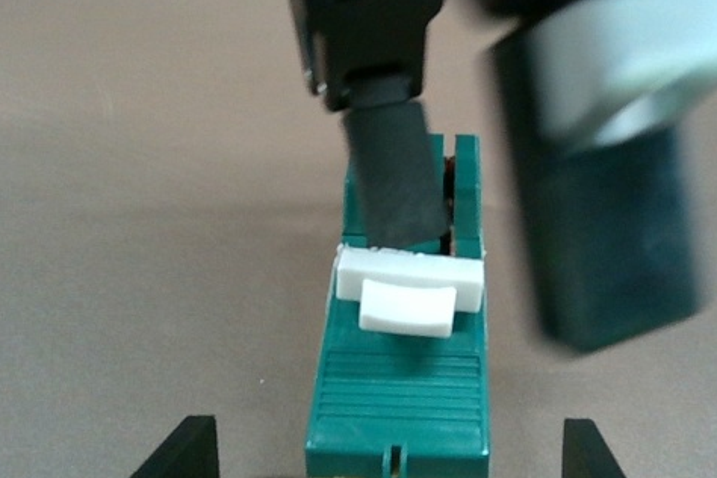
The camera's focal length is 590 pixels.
What is the distance that the fingertips are from the load switch at column 400, row 375, in cm?
=> 3.4 cm
Need the left-right offset of the white lever at column 407, row 292 wrt the fingertips. Report lengths in cm.
=> right 0.6 cm
